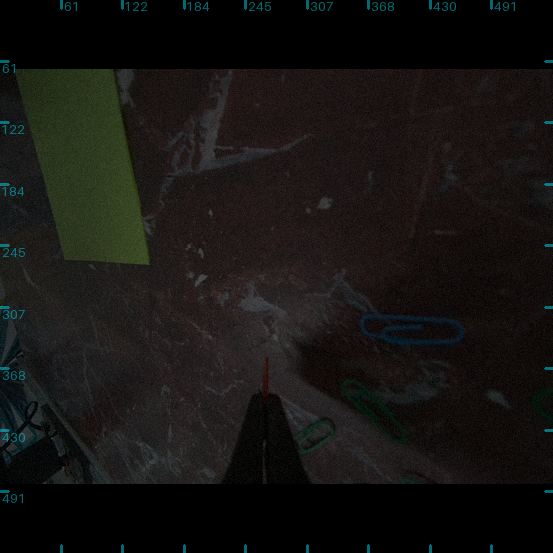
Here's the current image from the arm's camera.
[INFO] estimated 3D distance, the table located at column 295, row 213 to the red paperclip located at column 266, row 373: 6.7 cm
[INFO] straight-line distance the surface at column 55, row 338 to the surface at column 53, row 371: 9.8 cm
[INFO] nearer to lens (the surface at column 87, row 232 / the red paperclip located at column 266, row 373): the red paperclip located at column 266, row 373
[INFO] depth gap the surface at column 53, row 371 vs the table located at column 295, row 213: 27.6 cm
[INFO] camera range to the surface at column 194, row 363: 14.9 cm
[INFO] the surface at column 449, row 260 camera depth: 7.0 cm
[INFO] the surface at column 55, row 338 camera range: 31.6 cm
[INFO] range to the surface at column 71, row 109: 15.5 cm
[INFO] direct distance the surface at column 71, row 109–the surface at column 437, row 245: 23.3 cm
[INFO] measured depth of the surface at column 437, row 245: 7.1 cm
